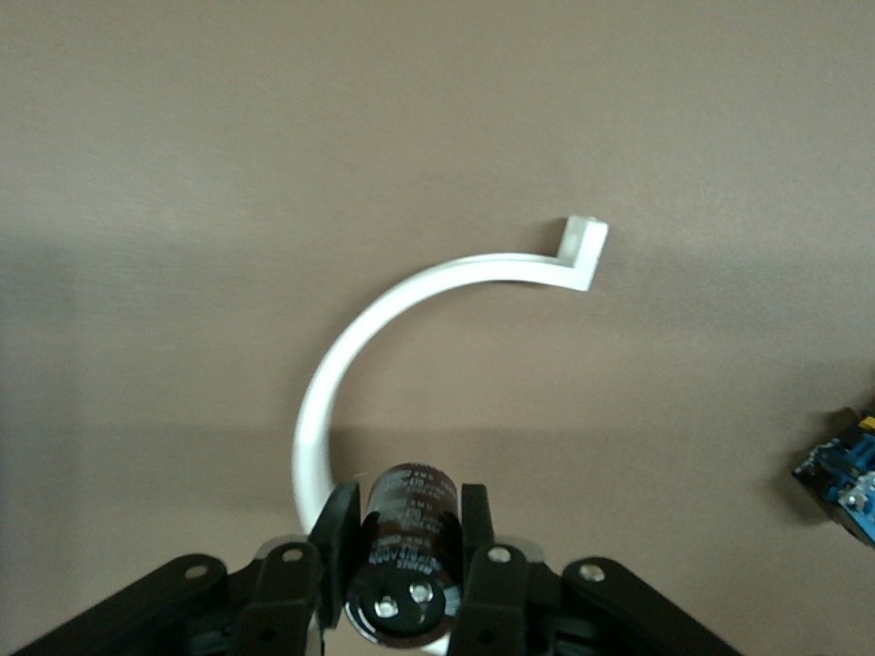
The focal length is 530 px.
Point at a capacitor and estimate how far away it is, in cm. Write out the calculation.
Position in the image: (405, 586)
Endpoints: (364, 546), (461, 567)
Apparent span = √((461 - 364)² + (567 - 546)²) = 99 px
Physical span ≈ 2.4 cm
Depth = focal length × physical span / apparent span = 530 × 2.4 / 99 = 12.8 cm
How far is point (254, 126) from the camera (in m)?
0.196
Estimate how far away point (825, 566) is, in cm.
23.5
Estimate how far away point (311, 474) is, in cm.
19.5
